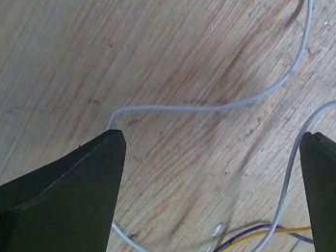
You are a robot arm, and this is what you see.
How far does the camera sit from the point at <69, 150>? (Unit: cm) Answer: That's 16.4 cm.
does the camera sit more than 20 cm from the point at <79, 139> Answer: No
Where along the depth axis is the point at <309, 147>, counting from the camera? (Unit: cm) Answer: Looks like 13.0 cm.
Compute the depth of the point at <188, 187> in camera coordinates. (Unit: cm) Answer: I'd say 17.8 cm.
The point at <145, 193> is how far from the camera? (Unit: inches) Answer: Around 7.0 in.
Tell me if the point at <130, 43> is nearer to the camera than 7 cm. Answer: No
